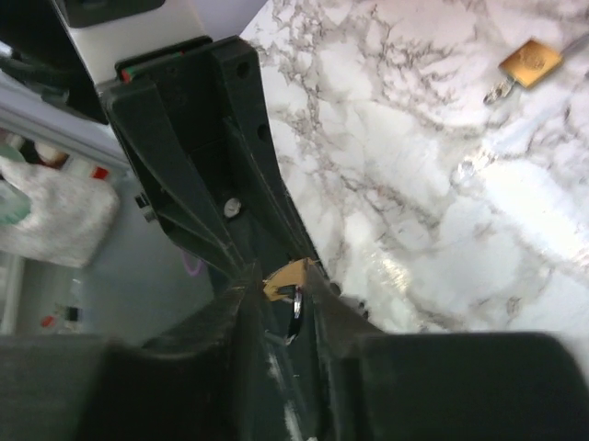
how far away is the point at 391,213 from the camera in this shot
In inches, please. 13.6
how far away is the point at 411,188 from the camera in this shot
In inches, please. 13.3
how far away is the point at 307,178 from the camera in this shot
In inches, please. 17.0
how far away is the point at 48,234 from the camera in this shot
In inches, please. 26.7
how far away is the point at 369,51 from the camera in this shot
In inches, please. 16.9
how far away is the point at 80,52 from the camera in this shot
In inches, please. 6.0
